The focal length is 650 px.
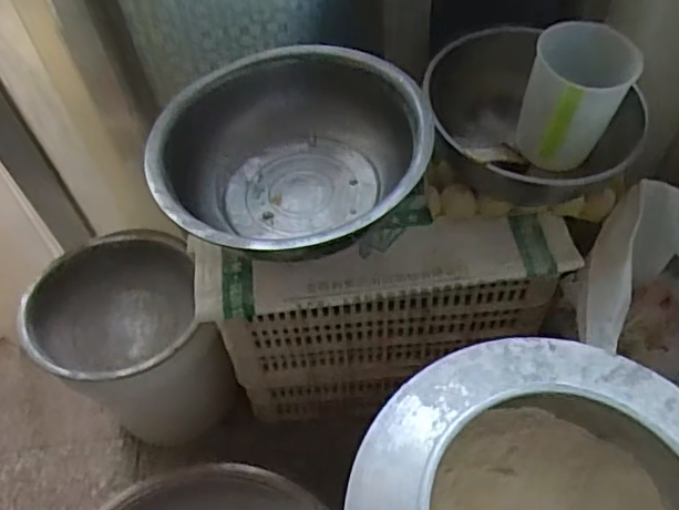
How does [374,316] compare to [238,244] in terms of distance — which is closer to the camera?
[238,244]

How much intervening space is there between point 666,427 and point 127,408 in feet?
3.24

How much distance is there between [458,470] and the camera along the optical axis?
29.46 inches

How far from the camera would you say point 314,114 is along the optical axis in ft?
2.97

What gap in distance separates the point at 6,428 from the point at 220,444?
453mm

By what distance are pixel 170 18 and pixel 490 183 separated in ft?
1.68

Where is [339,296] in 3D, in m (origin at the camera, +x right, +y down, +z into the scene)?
(0.000, 0.054, 0.848)

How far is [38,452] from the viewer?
1.33 m

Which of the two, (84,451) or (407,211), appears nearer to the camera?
(407,211)

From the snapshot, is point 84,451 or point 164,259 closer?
point 164,259

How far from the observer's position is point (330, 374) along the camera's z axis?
1093 mm

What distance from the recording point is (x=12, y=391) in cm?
138.5

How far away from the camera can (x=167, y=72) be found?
1031mm

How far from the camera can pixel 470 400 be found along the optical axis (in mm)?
586

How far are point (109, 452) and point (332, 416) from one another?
48.2 cm

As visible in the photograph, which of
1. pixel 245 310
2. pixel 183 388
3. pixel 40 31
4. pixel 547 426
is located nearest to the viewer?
pixel 547 426

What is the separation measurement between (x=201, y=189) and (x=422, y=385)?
407 millimetres

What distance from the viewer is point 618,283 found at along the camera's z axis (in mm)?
798

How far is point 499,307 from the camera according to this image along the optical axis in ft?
3.09

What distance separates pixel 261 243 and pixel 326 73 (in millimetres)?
277

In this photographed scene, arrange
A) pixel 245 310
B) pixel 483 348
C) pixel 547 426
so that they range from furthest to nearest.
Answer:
pixel 245 310 → pixel 547 426 → pixel 483 348

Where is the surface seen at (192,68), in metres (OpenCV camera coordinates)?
(-0.231, -0.293, 1.024)

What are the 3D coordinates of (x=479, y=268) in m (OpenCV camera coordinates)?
(0.184, 0.018, 0.859)
